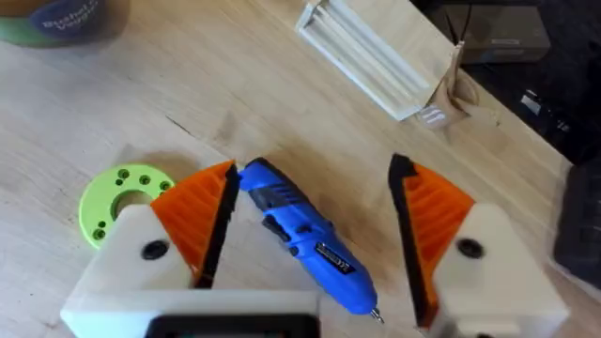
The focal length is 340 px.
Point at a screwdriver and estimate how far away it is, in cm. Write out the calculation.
Location: (305, 236)
Edges: (298, 259), (333, 226)
Apparent span = √((333 - 298)² + (259 - 226)²) = 48 px
Actual span ≈ 4.6 cm
Distance from the camera = focal length × actual span / apparent span = 340 × 4.6 / 48 = 32.6 cm
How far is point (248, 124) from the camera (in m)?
0.41
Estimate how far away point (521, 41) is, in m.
1.90
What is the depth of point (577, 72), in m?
2.12
